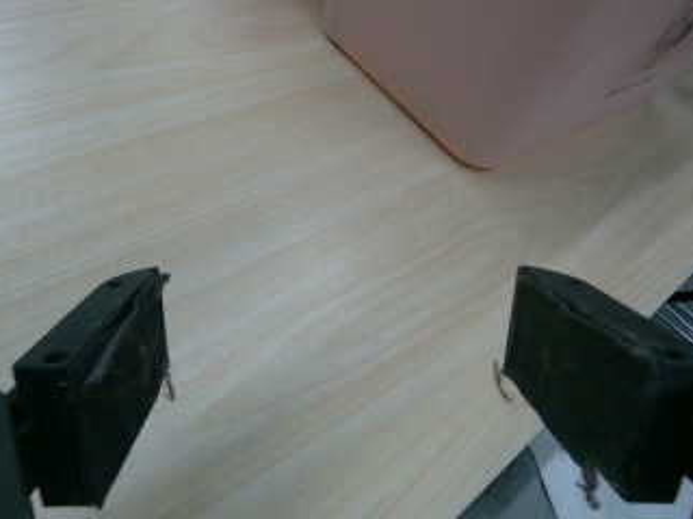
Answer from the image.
How much further from the lens than the spot at <187, 249> is the spot located at <512, 65>? Use meters. Roughly is fine. Format: JSON

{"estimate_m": 0.04}

What's the z-distance of the spot at <382, 418> from the camera? Use meters. Roughly is fine. Format: JSON

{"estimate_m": 0.16}

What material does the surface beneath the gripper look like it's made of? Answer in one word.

Wood

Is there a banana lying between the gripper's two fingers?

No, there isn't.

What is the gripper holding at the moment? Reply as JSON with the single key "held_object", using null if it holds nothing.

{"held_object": null}

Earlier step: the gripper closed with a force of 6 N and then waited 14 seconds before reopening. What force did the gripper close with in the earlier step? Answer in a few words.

6 N

